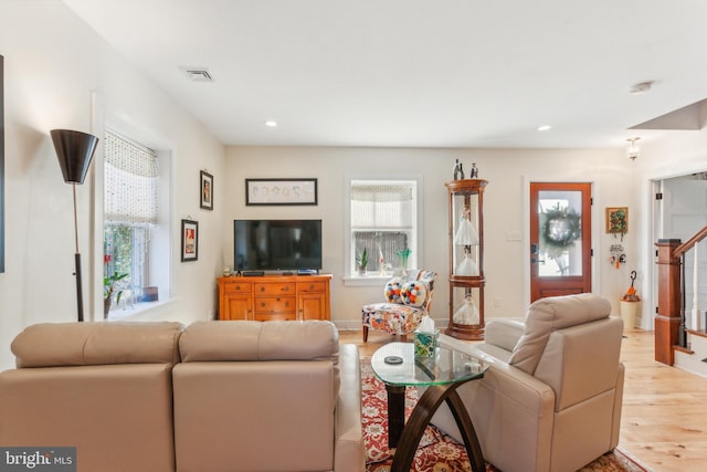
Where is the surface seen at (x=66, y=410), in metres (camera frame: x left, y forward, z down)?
(0.92, 1.08, 0.56)

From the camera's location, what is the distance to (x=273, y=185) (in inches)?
176

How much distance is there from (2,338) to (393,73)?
107 inches

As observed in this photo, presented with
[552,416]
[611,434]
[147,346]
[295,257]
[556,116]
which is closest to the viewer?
[147,346]

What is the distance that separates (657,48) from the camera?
220 centimetres

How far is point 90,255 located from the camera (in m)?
2.01

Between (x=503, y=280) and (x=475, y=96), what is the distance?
2.67 meters

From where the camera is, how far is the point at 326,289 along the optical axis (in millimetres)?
4020

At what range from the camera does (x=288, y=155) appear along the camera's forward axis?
4.48m

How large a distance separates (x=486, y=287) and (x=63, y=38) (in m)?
4.76

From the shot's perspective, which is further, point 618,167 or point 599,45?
point 618,167

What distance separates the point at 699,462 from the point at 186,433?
263 centimetres

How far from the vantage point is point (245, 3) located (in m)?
1.79

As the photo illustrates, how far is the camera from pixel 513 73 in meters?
2.54

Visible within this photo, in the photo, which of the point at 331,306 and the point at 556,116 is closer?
the point at 556,116

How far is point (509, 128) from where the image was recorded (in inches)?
149

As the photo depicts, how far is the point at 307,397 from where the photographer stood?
1104 millimetres

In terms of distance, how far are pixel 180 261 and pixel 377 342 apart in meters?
2.29

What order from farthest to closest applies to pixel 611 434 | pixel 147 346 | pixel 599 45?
pixel 599 45 > pixel 611 434 > pixel 147 346

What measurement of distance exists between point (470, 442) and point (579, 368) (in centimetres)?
62

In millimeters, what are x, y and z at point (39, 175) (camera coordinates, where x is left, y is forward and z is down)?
(1571, 1668, -304)

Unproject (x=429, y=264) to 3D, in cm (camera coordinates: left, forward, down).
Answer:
(-104, 457, 39)

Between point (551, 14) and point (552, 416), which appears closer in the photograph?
point (552, 416)
